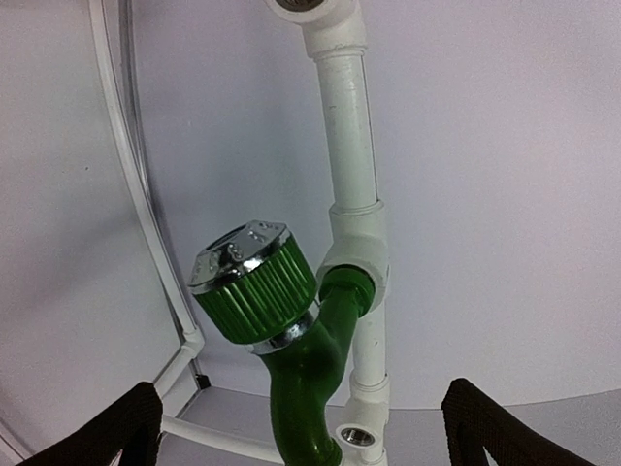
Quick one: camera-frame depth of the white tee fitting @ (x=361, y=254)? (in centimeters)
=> 17.2 centimeters
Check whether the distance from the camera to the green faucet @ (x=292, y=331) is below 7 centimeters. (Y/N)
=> N
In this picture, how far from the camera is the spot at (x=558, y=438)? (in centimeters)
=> 38.4 centimeters
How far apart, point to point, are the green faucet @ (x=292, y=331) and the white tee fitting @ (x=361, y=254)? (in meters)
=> 0.078 meters
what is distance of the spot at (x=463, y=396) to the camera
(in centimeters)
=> 8.5 centimeters
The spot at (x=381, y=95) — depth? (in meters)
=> 0.409 meters
